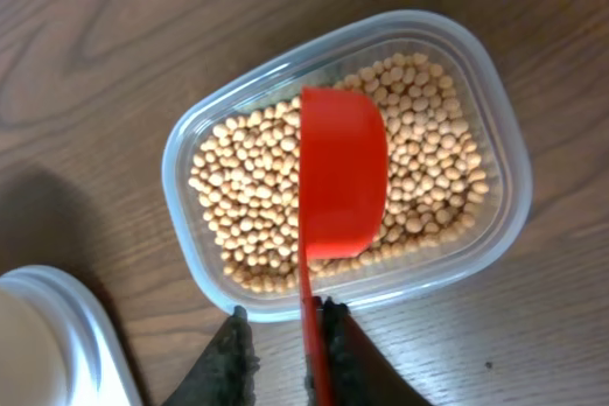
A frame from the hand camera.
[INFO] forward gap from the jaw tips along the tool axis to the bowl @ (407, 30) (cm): 10.2
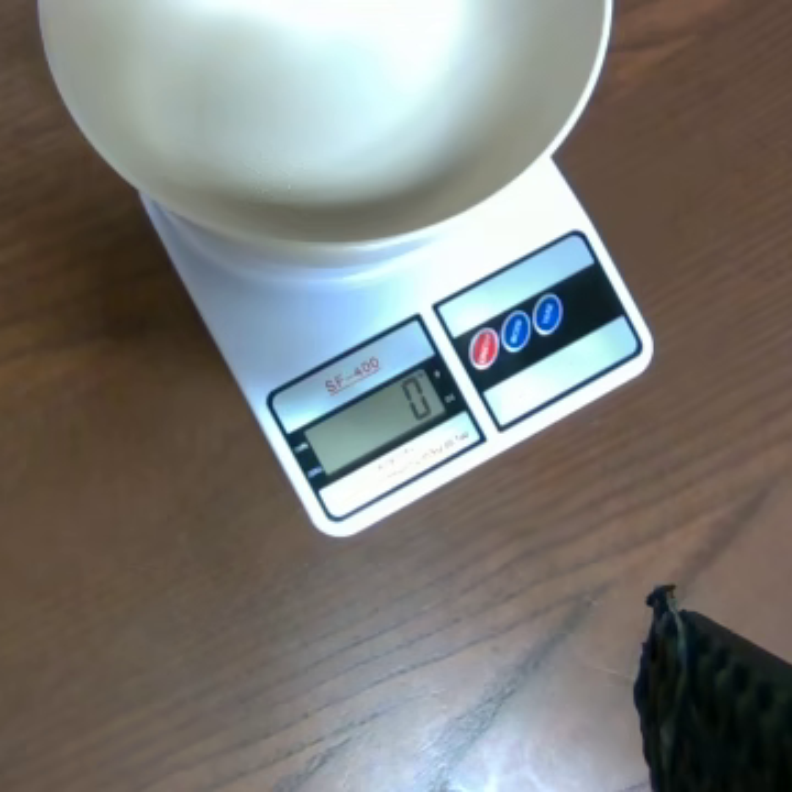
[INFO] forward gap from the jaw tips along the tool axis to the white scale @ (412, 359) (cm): 18.1
